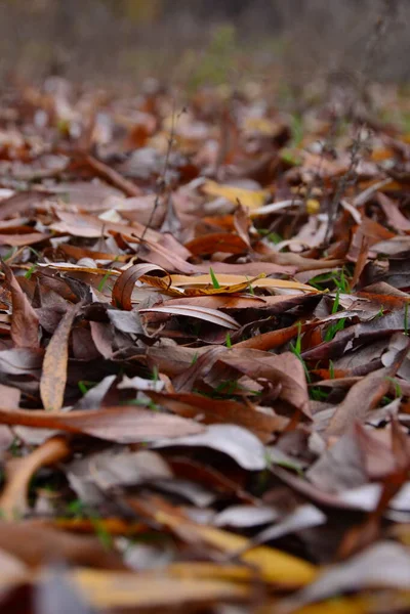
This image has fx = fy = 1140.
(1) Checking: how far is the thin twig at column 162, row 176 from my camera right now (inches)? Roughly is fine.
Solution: I'd say 33 inches.
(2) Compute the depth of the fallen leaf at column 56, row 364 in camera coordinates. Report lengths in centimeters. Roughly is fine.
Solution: The fallen leaf at column 56, row 364 sits about 61 centimeters away.
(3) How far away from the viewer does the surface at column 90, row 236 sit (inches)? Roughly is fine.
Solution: Estimated at 32 inches.
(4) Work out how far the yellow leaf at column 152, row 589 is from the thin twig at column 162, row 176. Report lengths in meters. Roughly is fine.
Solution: That's roughly 0.43 meters.
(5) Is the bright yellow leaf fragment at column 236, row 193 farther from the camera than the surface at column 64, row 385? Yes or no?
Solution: yes
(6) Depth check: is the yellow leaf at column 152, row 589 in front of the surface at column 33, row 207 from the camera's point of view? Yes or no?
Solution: yes
